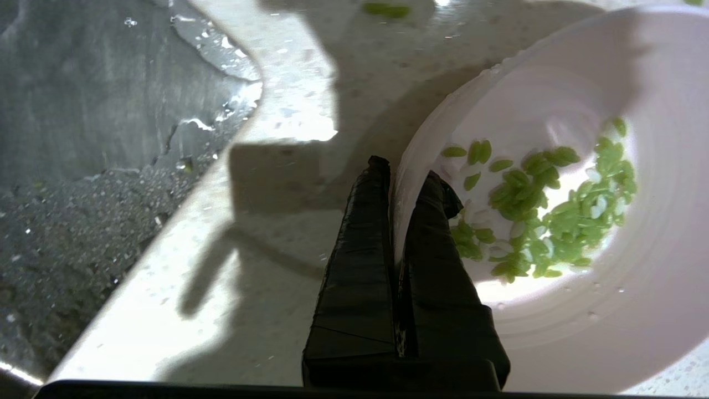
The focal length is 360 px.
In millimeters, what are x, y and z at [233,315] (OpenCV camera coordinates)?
(-54, 49, 161)

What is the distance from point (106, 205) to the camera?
36.5 cm

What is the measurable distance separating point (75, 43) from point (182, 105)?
107 millimetres

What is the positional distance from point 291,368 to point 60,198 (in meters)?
0.34

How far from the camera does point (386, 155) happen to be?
0.14 m

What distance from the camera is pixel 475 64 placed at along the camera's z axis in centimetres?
13.2

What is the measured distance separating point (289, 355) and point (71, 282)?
348 mm

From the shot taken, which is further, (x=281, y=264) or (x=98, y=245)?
(x=98, y=245)

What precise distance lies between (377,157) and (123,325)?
0.440 feet

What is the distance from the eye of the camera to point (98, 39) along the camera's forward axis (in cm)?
31.7

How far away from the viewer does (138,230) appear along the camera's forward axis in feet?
1.22

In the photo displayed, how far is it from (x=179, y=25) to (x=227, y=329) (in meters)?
0.28

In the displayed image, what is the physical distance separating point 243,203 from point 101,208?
309mm

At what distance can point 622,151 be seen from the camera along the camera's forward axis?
0.14 metres

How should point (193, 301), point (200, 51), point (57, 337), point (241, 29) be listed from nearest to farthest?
1. point (241, 29)
2. point (193, 301)
3. point (200, 51)
4. point (57, 337)

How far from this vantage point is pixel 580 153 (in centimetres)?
14.5

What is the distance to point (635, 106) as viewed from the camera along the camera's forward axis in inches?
5.28

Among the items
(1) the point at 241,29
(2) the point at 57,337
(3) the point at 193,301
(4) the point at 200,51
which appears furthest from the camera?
(2) the point at 57,337

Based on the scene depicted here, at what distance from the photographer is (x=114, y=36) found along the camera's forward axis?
0.32 meters

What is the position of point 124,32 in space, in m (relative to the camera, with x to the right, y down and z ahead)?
(-0.204, -0.154, 0.316)

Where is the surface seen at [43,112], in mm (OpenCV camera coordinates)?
(-295, -89, 338)

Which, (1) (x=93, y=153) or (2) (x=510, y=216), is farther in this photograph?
(1) (x=93, y=153)

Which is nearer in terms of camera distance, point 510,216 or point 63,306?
point 510,216
